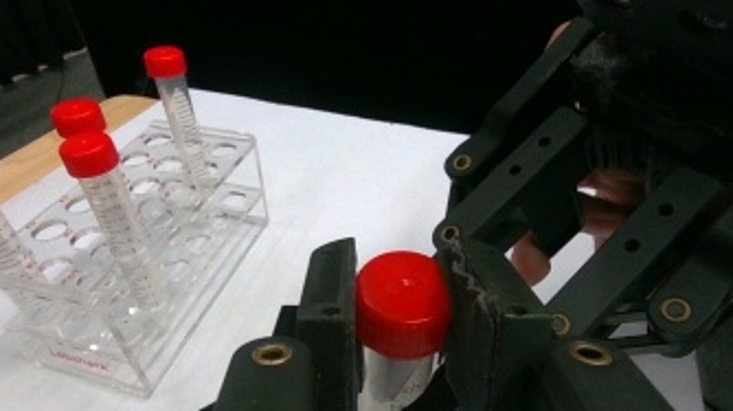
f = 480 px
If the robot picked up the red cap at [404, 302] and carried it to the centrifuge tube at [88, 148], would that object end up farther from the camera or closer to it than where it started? farther
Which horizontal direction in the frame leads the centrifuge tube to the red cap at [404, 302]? right
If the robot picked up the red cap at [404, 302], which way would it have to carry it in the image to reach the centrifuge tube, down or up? up
